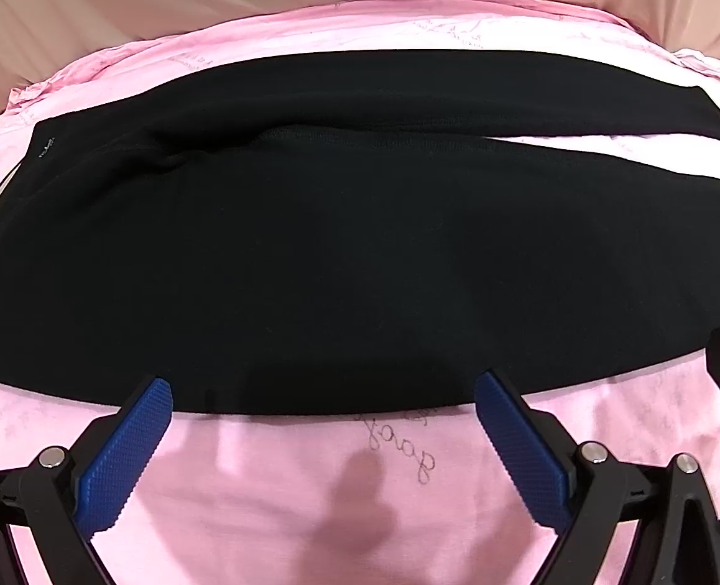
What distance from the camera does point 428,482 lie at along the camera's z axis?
14.7 cm

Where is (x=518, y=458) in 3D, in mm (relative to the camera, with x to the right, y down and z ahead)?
(43, 44, 90)

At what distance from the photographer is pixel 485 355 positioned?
162mm

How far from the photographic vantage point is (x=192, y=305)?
177 millimetres

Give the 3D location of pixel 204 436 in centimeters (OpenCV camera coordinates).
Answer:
(-7.0, 6.8, 15.9)

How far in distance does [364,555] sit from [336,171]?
192 mm

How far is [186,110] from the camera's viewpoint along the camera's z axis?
0.219 metres

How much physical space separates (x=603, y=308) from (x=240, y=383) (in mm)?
177

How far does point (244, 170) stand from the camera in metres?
0.212

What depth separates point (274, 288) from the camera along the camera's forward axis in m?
0.180

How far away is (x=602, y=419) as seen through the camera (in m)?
0.151

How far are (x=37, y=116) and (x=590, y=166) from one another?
2.436 feet

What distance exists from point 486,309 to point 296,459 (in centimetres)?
10.7

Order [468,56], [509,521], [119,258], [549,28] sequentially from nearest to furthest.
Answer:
[509,521] → [119,258] → [468,56] → [549,28]

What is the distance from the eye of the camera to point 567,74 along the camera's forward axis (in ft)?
0.910

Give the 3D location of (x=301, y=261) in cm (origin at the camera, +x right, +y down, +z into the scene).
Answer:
(-2.8, -1.5, 18.4)

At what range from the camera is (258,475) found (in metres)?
0.150

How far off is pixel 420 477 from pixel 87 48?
741 mm

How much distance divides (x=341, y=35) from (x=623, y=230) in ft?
1.307

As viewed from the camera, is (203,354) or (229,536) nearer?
(229,536)

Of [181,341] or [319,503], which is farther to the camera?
[181,341]

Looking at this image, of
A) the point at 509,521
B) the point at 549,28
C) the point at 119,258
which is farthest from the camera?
the point at 549,28

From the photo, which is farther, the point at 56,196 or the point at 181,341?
the point at 56,196
